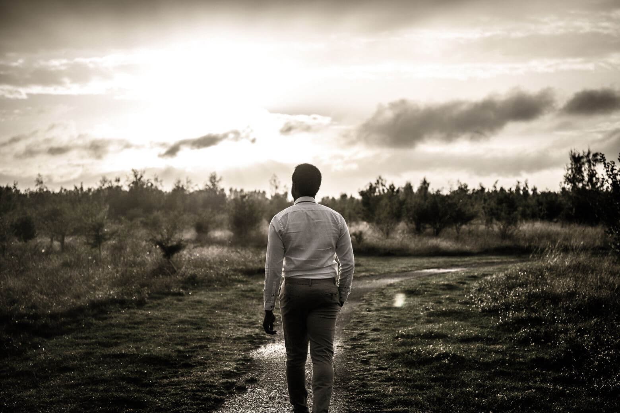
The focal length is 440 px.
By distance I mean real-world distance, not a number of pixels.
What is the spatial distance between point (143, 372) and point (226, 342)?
2.11 meters

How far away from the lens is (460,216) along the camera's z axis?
30.7 metres

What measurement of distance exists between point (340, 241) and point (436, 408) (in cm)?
257

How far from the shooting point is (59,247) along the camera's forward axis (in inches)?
979

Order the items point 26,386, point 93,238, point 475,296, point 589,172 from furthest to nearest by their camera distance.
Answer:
1. point 93,238
2. point 589,172
3. point 475,296
4. point 26,386

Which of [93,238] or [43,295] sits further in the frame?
[93,238]

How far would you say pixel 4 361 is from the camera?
7621 mm

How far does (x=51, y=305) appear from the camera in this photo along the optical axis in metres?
10.8

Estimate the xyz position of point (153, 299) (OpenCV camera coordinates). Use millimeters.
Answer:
(-4410, 2610, 12359)

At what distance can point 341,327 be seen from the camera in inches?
382

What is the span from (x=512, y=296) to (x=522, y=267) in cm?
402

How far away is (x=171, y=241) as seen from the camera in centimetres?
1748

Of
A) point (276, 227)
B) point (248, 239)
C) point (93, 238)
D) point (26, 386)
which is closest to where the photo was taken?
point (276, 227)

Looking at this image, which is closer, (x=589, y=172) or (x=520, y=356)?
(x=520, y=356)

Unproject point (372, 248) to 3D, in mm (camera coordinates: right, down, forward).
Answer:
(3755, 2515, 26359)

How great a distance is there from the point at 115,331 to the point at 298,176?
22.3ft

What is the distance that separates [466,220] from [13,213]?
2901 cm

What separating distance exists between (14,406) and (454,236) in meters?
27.3

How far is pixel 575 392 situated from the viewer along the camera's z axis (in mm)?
5555

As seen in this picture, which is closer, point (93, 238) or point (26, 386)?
point (26, 386)

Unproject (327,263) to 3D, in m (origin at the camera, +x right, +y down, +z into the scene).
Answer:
(0.17, 0.54, 4.12)

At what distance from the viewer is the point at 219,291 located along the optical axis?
14.0 meters

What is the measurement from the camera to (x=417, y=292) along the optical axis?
13.1 m
